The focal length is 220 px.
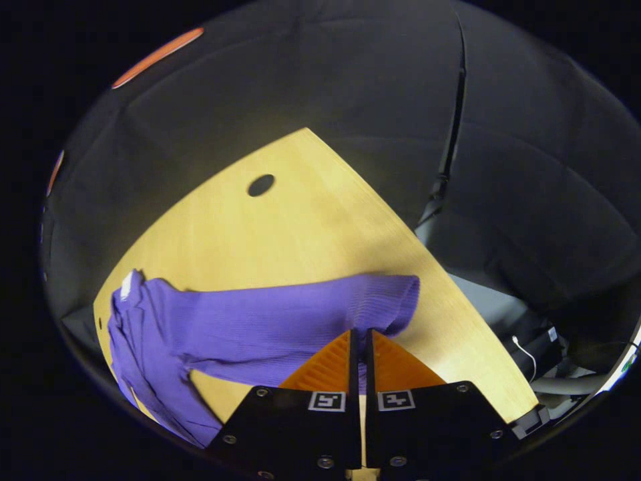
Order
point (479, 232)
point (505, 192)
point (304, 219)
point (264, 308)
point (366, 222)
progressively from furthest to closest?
1. point (479, 232)
2. point (505, 192)
3. point (304, 219)
4. point (366, 222)
5. point (264, 308)

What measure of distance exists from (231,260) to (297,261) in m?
0.10

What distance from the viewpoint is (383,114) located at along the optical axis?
0.38m

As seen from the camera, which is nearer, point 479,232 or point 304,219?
point 304,219

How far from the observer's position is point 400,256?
0.21m

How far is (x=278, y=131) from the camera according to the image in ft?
1.30

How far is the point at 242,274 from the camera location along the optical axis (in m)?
0.26

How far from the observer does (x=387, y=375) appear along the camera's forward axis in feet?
0.26

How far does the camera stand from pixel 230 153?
1.290 feet

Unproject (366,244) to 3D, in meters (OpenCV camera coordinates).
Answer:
(0.050, 0.005, 0.234)

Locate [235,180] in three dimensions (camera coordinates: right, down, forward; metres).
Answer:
(-0.168, -0.130, 0.379)

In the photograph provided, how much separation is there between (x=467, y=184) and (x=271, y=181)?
0.51m

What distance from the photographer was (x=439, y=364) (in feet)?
0.46

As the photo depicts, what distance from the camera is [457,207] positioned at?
579 millimetres

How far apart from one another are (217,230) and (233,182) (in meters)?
0.12

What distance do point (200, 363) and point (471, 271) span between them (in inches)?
37.45

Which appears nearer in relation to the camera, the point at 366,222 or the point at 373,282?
the point at 373,282

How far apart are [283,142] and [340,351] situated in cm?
43.4

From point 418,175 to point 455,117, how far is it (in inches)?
9.30

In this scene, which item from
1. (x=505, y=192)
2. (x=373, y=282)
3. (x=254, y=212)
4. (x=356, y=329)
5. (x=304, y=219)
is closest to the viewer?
(x=356, y=329)

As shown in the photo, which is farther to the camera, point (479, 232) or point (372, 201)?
point (479, 232)

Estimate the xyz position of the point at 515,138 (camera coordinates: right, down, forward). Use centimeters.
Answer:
(38.7, -25.2, 25.3)

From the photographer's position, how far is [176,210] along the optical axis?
40.8 centimetres
